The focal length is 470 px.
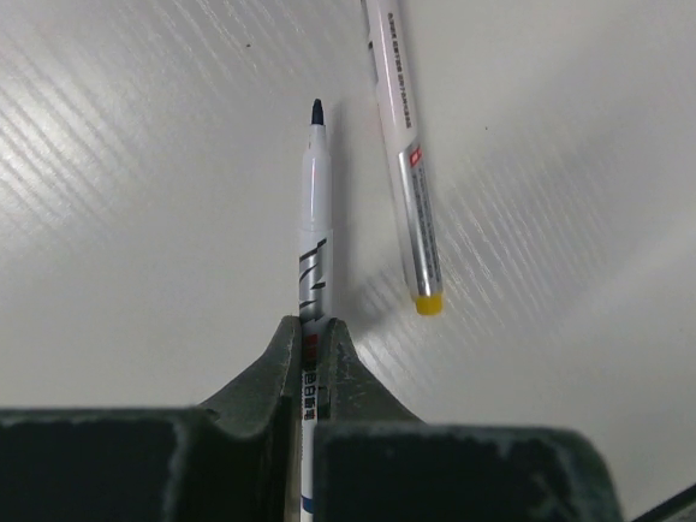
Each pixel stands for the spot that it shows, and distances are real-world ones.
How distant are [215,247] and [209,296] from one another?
17 millimetres

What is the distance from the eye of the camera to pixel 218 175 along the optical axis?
14.2 centimetres

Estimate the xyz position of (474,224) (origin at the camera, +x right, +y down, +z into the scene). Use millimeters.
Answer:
(41, -12, 154)

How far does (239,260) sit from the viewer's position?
0.149 m

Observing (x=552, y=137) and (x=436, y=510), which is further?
(x=552, y=137)

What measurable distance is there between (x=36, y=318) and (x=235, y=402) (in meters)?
0.105

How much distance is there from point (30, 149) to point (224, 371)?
0.089 meters

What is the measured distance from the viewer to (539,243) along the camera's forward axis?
15.8 centimetres

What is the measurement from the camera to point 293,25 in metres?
0.133

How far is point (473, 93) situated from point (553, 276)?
0.067 meters

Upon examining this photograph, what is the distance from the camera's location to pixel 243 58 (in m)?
0.134

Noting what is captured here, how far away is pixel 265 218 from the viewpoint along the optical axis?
0.481 feet

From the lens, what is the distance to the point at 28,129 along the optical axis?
0.133 m

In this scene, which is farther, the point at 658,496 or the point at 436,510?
the point at 658,496

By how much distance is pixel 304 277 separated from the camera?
0.457 feet

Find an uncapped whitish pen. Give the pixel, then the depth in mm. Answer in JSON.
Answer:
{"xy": [314, 239], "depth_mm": 137}

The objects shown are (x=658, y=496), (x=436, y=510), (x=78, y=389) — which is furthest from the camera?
(x=658, y=496)

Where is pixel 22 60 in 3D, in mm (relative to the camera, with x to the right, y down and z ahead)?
(-90, -55, 128)
